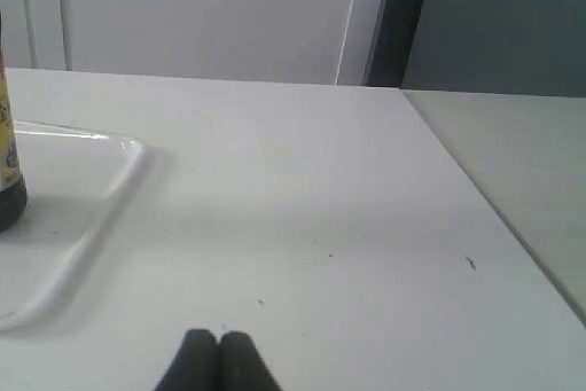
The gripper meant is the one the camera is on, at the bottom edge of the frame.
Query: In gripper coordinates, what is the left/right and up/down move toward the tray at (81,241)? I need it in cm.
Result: Left: 9.5 centimetres; down: 8.5 centimetres.
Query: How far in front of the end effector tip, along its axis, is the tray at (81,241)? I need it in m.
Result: 0.284 metres.
